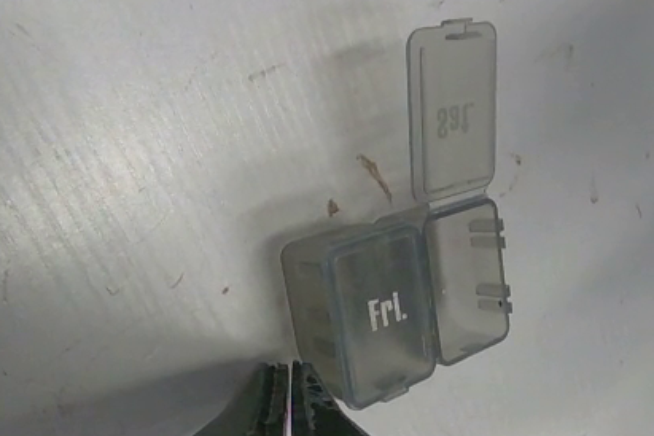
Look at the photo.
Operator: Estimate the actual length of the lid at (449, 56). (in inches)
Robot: 1.5
